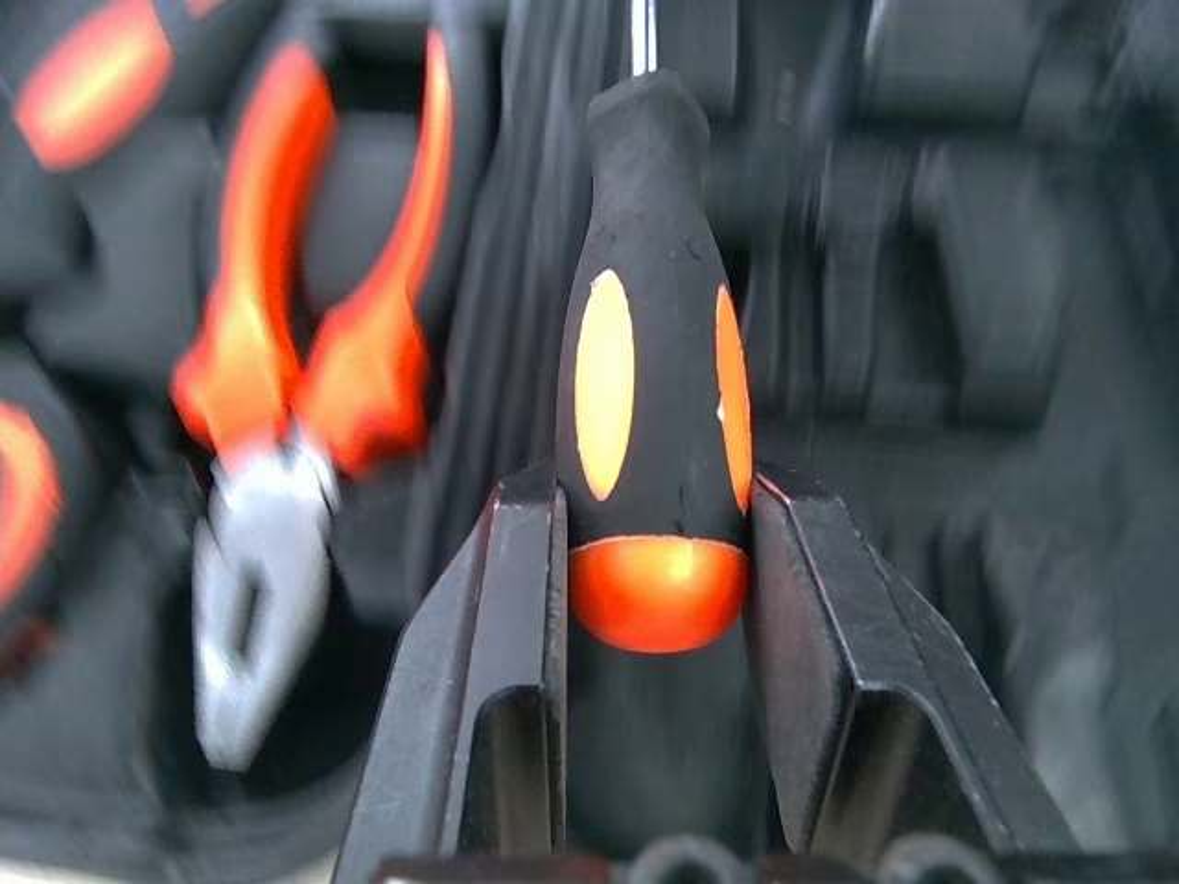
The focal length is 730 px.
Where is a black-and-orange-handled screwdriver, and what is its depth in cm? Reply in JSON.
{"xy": [653, 406], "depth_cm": 8.5}
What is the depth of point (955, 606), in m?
0.116
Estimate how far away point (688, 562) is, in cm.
8.0
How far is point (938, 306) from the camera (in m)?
0.131
